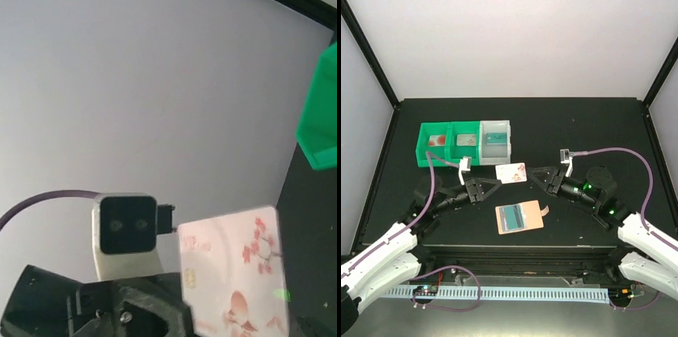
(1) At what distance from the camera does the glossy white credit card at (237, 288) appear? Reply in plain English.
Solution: In this image, the depth of the glossy white credit card at (237, 288) is roughly 136 mm.
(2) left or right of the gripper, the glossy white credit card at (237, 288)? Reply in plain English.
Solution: In this image, the glossy white credit card at (237, 288) sits on the gripper's right.
